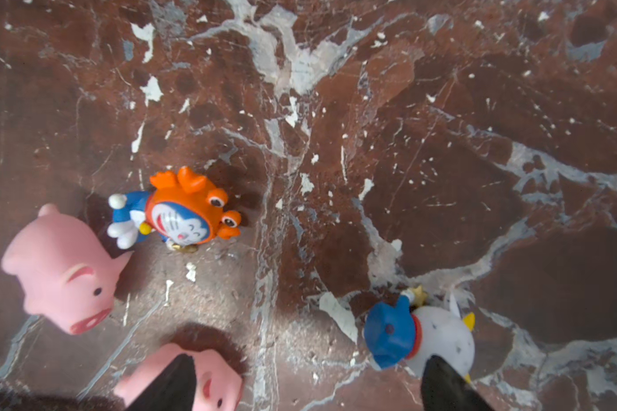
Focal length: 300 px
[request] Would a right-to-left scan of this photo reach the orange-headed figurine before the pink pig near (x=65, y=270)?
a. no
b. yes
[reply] b.
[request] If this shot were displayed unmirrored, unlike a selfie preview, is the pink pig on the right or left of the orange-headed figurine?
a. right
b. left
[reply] b.
